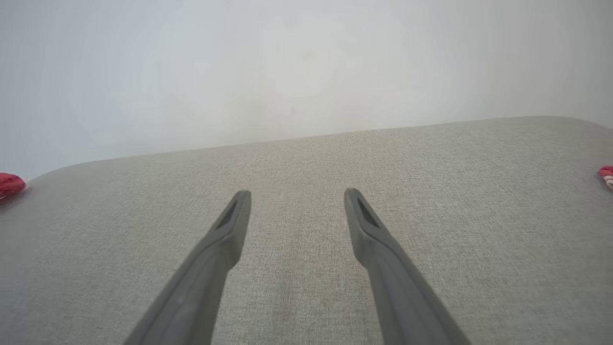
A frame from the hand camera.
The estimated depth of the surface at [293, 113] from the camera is 54 cm.
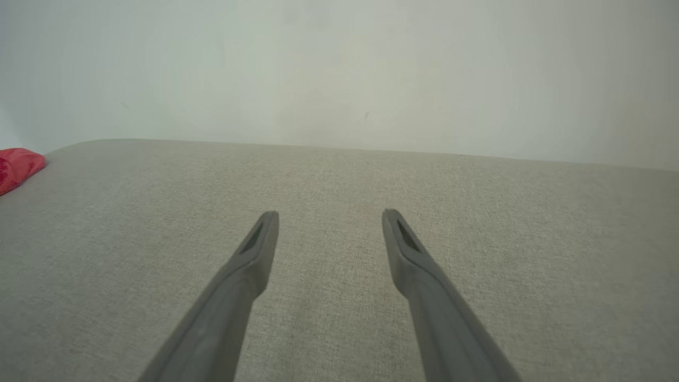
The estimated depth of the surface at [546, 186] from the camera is 26 cm.
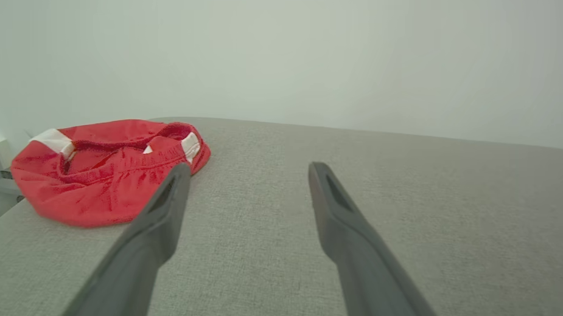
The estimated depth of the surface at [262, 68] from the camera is 66 cm.
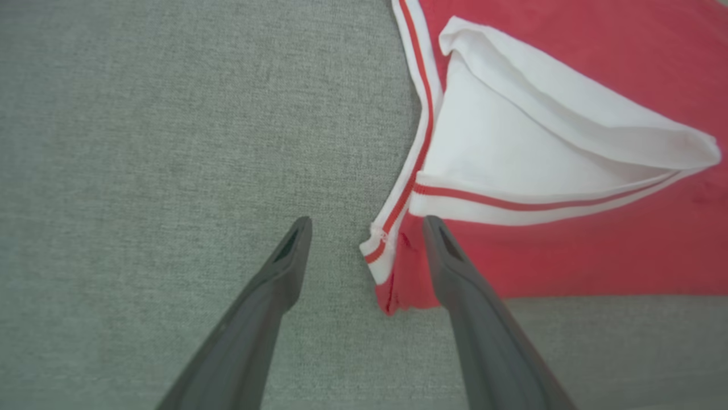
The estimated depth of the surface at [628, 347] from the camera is 14 cm.
